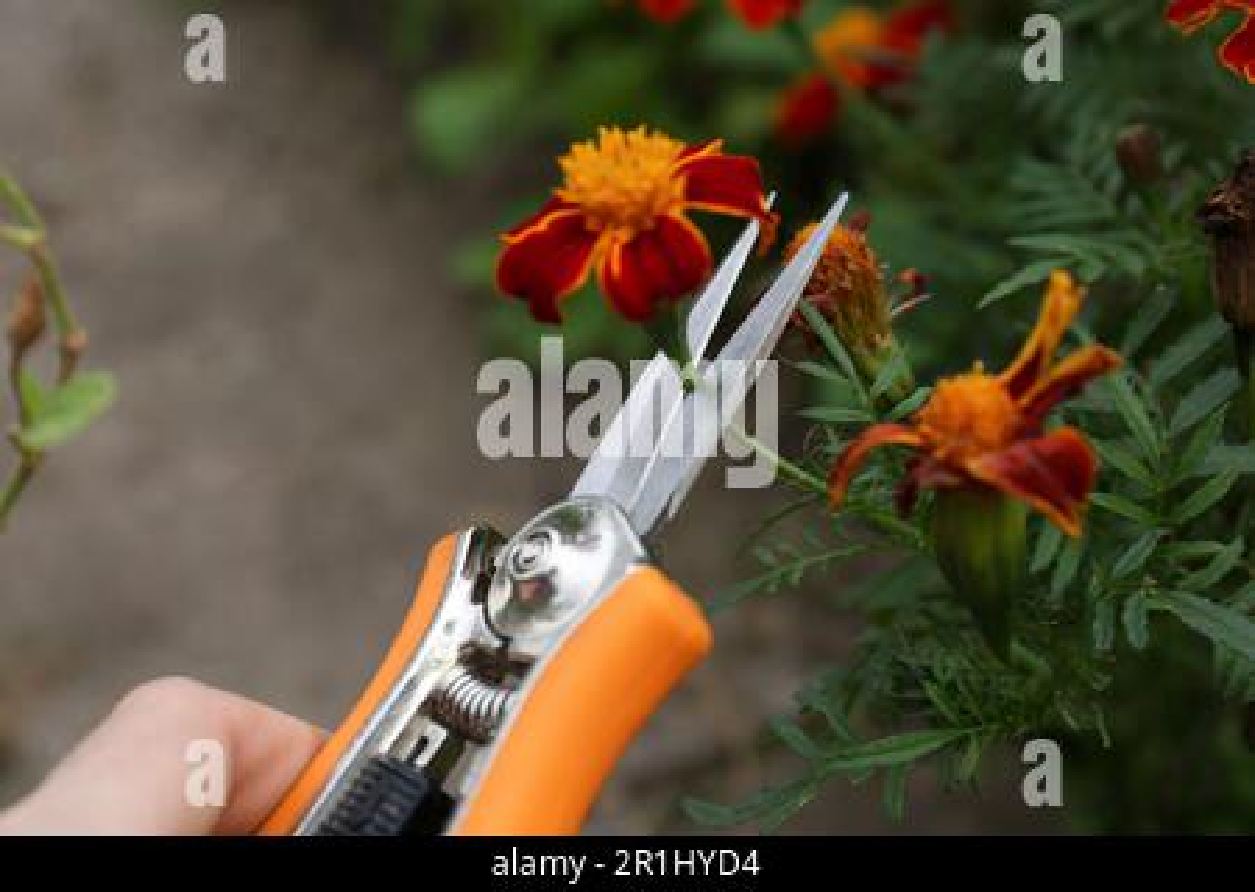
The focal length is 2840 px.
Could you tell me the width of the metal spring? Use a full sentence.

In reality, the metal spring is 0.8 cm wide.

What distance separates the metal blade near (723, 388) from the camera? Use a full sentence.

Seen from the camera, the metal blade near (723, 388) lies at a depth of 43.5 cm.

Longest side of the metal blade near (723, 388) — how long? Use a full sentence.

Physically, the metal blade near (723, 388) is about 6.0 cm in length.

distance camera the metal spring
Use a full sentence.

Seen from the camera, the metal spring lies at a depth of 42.1 cm.

